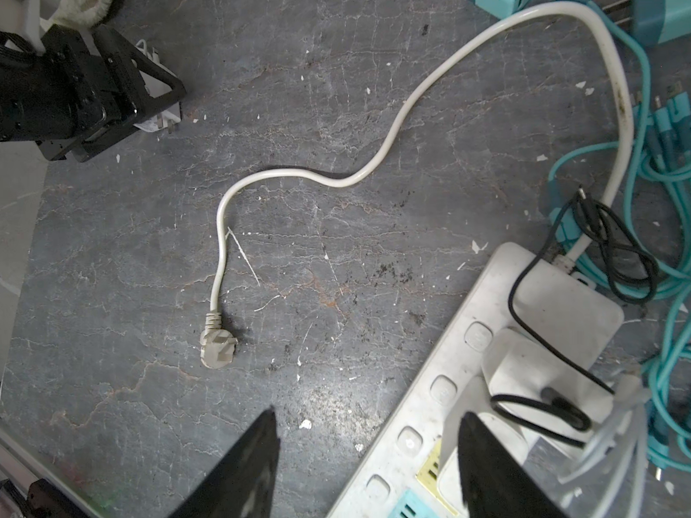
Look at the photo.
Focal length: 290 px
(1) Someone behind the camera has a finger on the loose plug. Should I tell them to slide it left or right to reach the white power strip?
A: right
B: left
Solution: A
(2) Would the loose plug have to move leftward in the picture to reach its centre?
A: yes
B: no
Solution: B
(3) In the camera's image, would moving the teal charger straight to the left head it toward the white power strip?
A: no
B: yes
Solution: B
(4) If you covered the half of the photo that doesn't show the teal charger, which half would stay visible, left or right?
A: right
B: left
Solution: A
(5) If a radar at the camera scanned the scene, which of the teal charger or the loose plug would give the longer echo delay?
A: the loose plug
B: the teal charger
Solution: A
(6) In a re-render with exponential distance fog, which would show stronger contrast, the loose plug or the teal charger?
A: the loose plug
B: the teal charger
Solution: B
